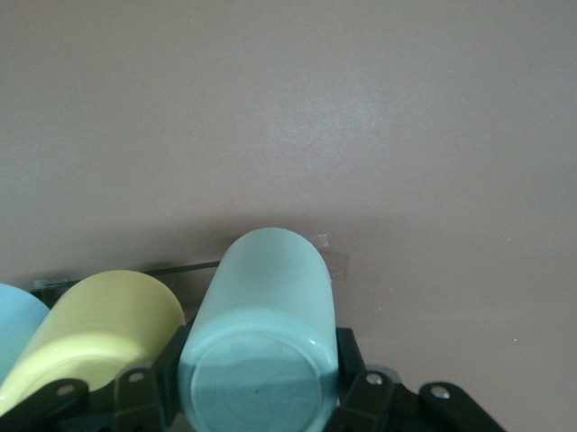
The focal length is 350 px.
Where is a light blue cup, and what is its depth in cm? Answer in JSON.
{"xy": [259, 364], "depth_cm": 11.6}
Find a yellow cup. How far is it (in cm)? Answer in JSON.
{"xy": [117, 319], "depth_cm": 15.5}
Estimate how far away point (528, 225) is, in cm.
28.4
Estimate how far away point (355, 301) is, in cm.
28.8
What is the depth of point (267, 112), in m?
0.27
